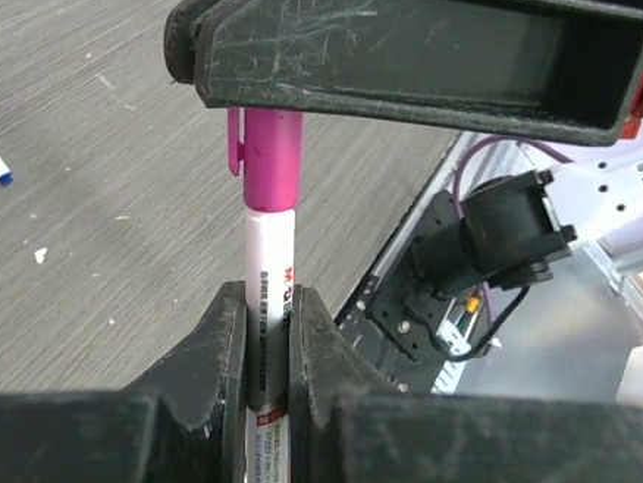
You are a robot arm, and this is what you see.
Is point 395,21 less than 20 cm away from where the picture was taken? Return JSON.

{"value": true}

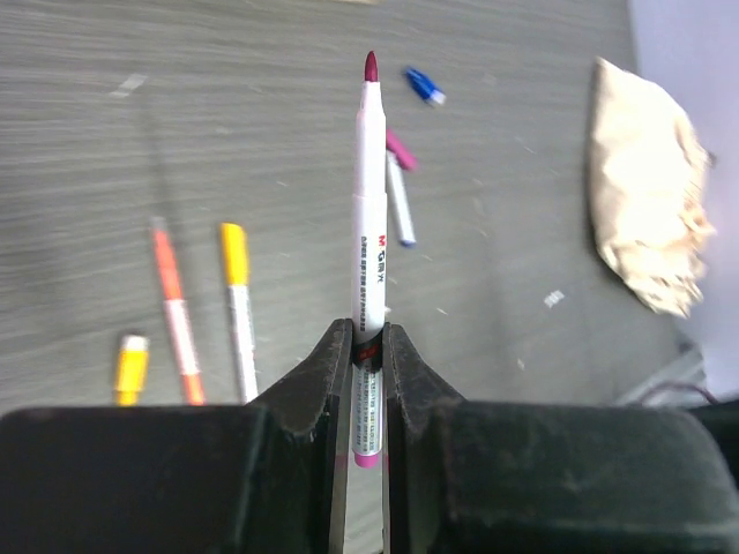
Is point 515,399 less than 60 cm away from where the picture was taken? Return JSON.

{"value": true}

